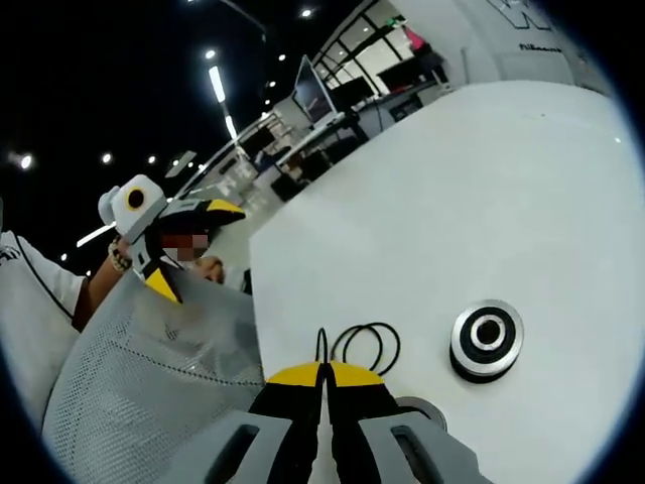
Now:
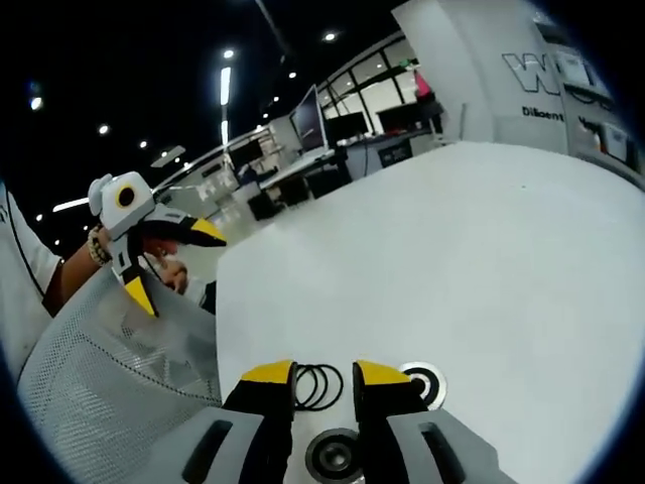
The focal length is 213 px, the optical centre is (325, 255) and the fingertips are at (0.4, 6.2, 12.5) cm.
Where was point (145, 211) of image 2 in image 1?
[159, 208]
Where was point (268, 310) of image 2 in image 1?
[307, 279]
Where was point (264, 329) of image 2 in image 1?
[306, 299]
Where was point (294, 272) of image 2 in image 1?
[327, 235]
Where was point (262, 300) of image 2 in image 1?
[299, 271]
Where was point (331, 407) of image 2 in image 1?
[390, 371]
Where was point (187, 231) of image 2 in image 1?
[204, 213]
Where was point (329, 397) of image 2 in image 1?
[386, 359]
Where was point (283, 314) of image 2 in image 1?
[323, 279]
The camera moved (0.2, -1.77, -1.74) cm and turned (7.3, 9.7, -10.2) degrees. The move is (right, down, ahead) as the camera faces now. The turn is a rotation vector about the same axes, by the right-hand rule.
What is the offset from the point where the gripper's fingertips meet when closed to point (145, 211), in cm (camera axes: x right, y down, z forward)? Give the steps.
Same point in image 1: (159, 208)
Lens distortion: too large to triangulate
Depth ≈ 19.0 cm
Right of the camera ≈ -22.3 cm
Down from the camera ≈ -5.5 cm
From the fingertips = (right, down, depth) − fingertips = (-22.3, -5.5, 19.0) − (0.4, 6.2, 12.5) = (-22.7, -11.7, 6.5) cm
Between the fingers? no
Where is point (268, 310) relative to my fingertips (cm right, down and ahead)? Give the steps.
Same point in image 1: (307, 279)
Lens distortion: small
With the camera's turn undone = (307, 279) rotated by (-7.3, -9.7, 10.2) degrees = (262, 301)
Parallax in y = 301 − 310 = -9 px, too small to triangulate
Depth ≈ 26.0 cm
Right of the camera ≈ -7.3 cm
Down from the camera ≈ 6.9 cm
From the fingertips = (right, down, depth) − fingertips = (-7.3, 6.9, 26.0) − (0.4, 6.2, 12.5) = (-7.7, 0.7, 13.5) cm
Between the fingers? no
